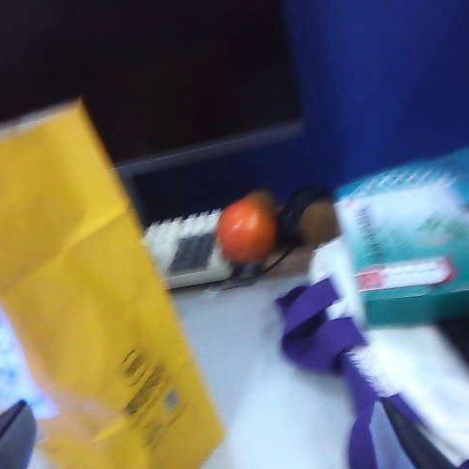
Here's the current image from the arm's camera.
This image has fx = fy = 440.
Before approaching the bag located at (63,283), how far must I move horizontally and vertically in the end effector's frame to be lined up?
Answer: 9.8 cm left, 7.8 cm down
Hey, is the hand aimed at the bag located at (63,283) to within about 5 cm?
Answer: no
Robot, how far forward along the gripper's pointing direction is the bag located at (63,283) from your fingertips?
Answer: 14.0 cm
